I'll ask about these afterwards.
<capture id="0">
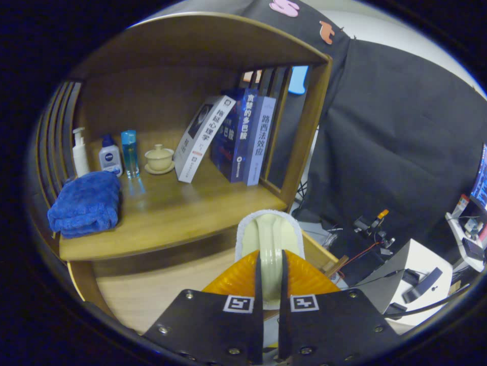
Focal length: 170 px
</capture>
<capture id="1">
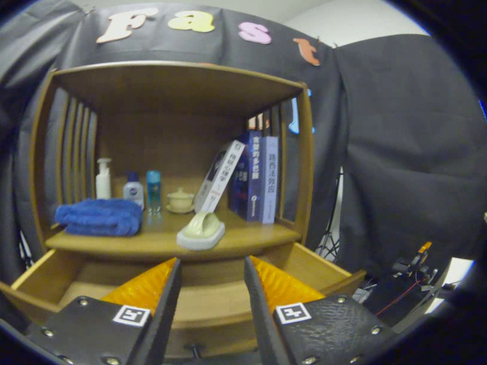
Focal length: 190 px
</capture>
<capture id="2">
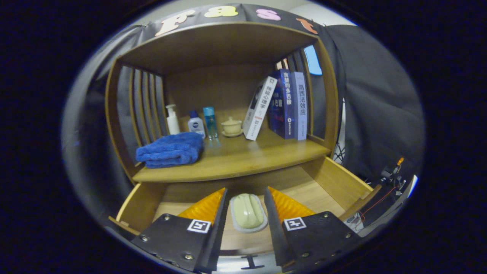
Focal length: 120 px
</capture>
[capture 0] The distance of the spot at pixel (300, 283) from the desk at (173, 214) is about 27.6 cm.
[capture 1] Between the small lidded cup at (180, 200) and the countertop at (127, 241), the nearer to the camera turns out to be the countertop.
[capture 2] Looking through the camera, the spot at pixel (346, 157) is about 86.9 cm away.
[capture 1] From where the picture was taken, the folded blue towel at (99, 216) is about 29.6 cm away.
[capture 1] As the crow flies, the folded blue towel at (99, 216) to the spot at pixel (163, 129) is 40.2 cm.
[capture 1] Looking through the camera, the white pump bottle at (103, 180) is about 45.3 cm away.
